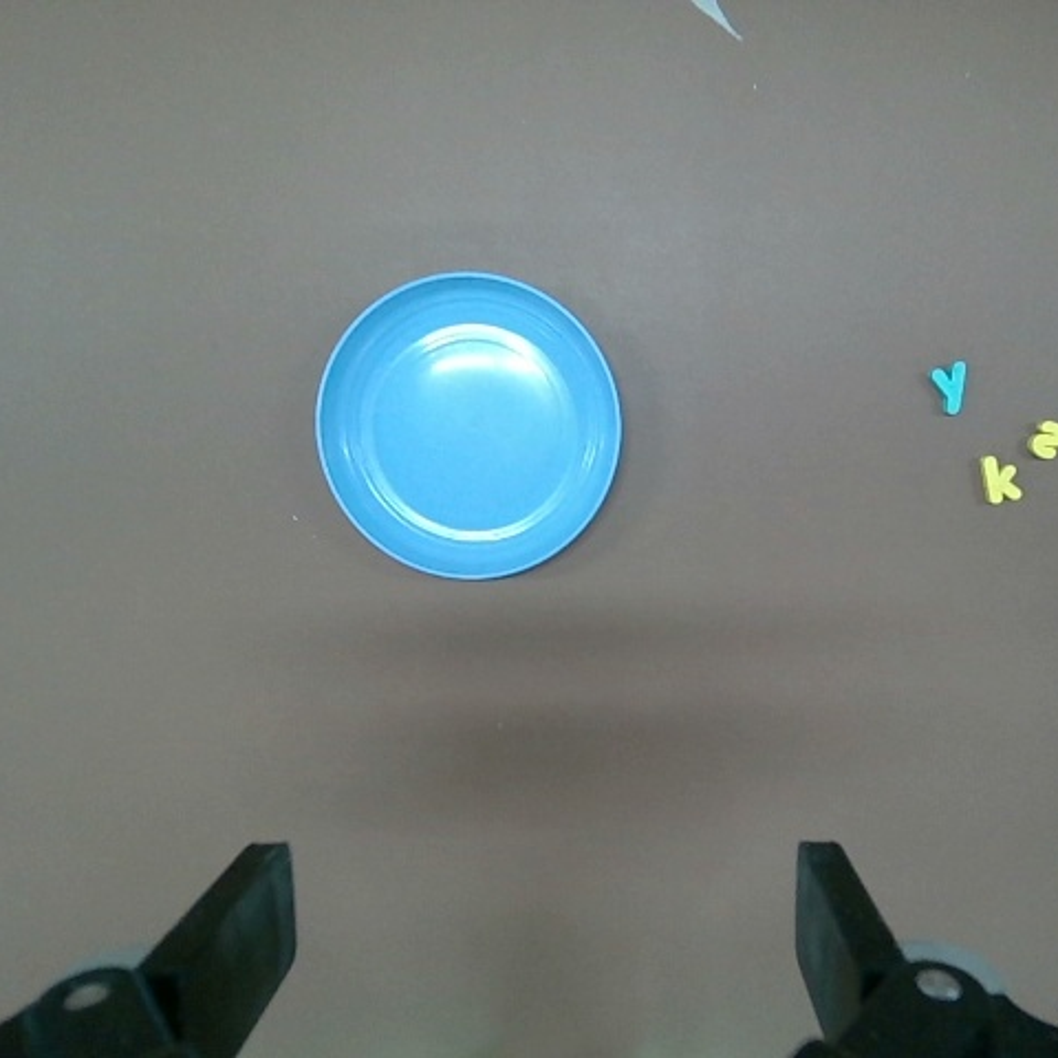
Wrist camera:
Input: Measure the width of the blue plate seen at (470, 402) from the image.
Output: My estimate is 19.8 centimetres.
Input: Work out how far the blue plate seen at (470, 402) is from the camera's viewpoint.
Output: It's roughly 56.8 centimetres from the lens.
